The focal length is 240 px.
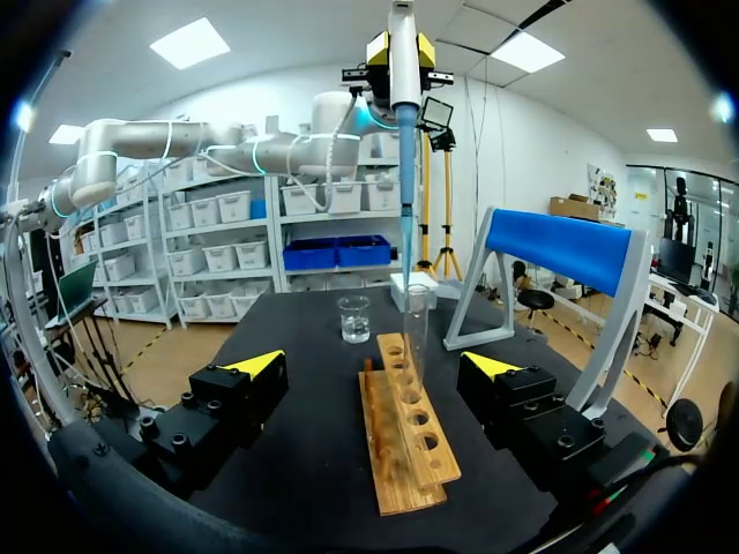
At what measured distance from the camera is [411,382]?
22.3 centimetres

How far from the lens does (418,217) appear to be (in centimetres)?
192.5

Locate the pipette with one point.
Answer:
(404, 81)

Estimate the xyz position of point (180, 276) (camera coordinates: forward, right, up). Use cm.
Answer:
(174.0, -180.5, -5.6)

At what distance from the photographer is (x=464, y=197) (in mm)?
2436

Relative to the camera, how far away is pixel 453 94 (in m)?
2.12

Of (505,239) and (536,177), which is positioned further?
(536,177)

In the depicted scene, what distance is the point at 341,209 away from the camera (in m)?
1.77

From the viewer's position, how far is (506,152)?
237.2cm

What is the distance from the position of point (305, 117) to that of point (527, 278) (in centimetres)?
271.0

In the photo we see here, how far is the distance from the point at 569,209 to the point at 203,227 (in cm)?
401.3

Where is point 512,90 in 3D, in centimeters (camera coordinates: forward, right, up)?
(214.1, 179.1, 234.4)

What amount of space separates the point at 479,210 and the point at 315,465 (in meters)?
2.77

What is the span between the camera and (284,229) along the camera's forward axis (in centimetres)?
206.2

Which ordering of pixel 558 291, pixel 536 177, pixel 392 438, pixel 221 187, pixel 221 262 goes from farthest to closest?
1. pixel 536 177
2. pixel 558 291
3. pixel 221 187
4. pixel 221 262
5. pixel 392 438

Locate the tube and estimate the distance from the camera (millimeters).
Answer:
(416,322), 206 millimeters

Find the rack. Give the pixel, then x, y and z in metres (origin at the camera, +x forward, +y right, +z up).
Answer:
(404, 428), at (0.187, 0.027, -0.145)

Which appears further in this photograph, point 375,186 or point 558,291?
point 558,291

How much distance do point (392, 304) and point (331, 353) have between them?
0.26 meters

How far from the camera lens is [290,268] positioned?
6.056 feet
